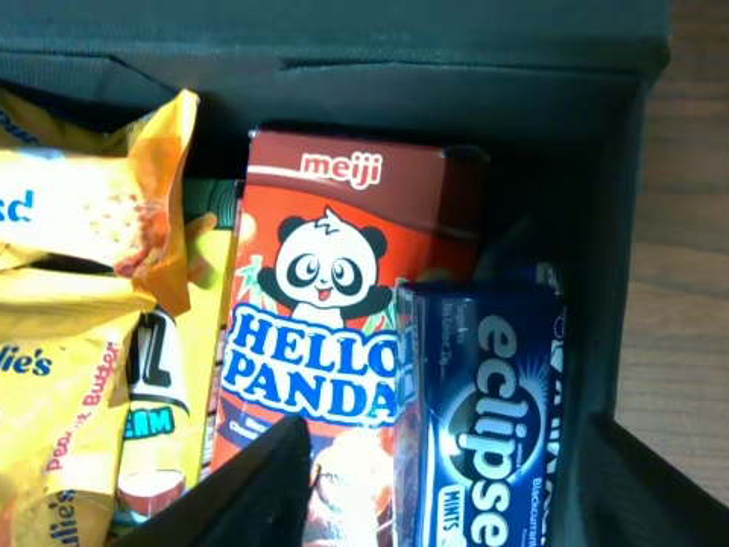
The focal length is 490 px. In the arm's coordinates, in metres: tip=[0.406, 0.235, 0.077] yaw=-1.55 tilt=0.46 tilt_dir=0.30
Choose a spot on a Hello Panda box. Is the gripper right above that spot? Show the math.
Hello Panda box: pixel (359, 225)
Going straight down, the gripper lands at: (449, 420)
Error right in the image: about -0.027 m
Error up in the image: about 0.049 m
Image right, in the arm's axes = (cos(yaw), sin(yaw)) = (cos(-1.55), sin(-1.55)) = (0.021, -1.000)
Image up, in the arm's axes = (-sin(yaw), cos(yaw)) = (1.000, 0.021)
Move = error right * image right + error up * image up = -0.027 * (0.021, -1.000) + 0.049 * (1.000, 0.021) = (0.048, 0.028) m
Target = tip + move = (0.406, 0.235) + (0.048, 0.028) = (0.454, 0.263) m
Distance to move = sqrt(0.048^2 + 0.028^2) = 0.056 m
Lined up (within 0.02 m)? 0.056 >= 0.02, so no
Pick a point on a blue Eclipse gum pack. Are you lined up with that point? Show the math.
Blue Eclipse gum pack: pixel (477, 432)
Going straight down, the gripper lands at: (449, 420)
Error right in the image: about 0.006 m
Error up in the image: about -0.002 m
Image right, in the arm's axes = (cos(yaw), sin(yaw)) = (cos(-1.55), sin(-1.55)) = (0.021, -1.000)
Image up, in the arm's axes = (-sin(yaw), cos(yaw)) = (1.000, 0.021)
Move = error right * image right + error up * image up = 0.006 * (0.021, -1.000) + (-0.002) * (1.000, 0.021) = (-0.002, -0.006) m
Target = tip + move = (0.406, 0.235) + (-0.002, -0.006) = (0.404, 0.229) m
Distance to move = sqrt((-0.002)^2 + (-0.006)^2) = 0.006 m
Lined up (within 0.02 m)? 0.006 < 0.02, so yes
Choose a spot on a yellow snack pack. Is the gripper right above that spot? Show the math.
Yellow snack pack: pixel (44, 321)
Going straight down, the gripper lands at: (449, 420)
Error right in the image: about -0.116 m
Error up in the image: about 0.021 m
Image right, in the arm's axes = (cos(yaw), sin(yaw)) = (cos(-1.55), sin(-1.55)) = (0.021, -1.000)
Image up, in the arm's axes = (-sin(yaw), cos(yaw)) = (1.000, 0.021)
Move = error right * image right + error up * image up = -0.116 * (0.021, -1.000) + 0.021 * (1.000, 0.021) = (0.019, 0.116) m
Target = tip + move = (0.406, 0.235) + (0.019, 0.116) = (0.425, 0.351) m
Distance to move = sqrt(0.019^2 + 0.116^2) = 0.118 m
Lined up (within 0.02 m)? 0.118 >= 0.02, so no
